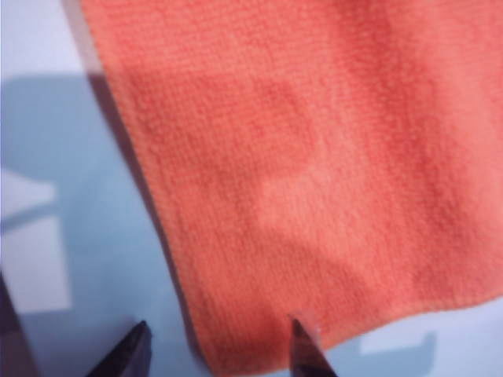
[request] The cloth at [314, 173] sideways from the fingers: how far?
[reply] That's 1.0 in right.
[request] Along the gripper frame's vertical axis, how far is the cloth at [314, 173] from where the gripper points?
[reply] Go 1.2 in up.
